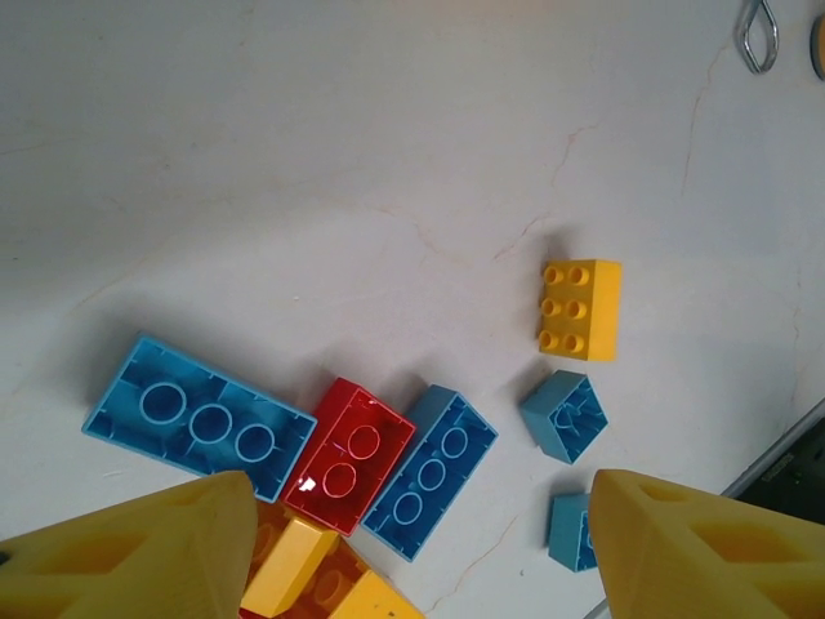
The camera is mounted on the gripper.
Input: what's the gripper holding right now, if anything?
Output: The gripper isn't holding anything; its fingers are open.
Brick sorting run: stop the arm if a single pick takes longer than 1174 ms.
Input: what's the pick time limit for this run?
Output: The limit is 1174 ms per pick.
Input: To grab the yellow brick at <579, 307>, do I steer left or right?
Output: right
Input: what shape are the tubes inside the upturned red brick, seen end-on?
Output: round, like rings
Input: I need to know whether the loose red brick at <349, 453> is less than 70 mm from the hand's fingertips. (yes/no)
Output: no
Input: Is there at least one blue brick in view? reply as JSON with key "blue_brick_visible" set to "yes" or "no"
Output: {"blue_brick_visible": "yes"}
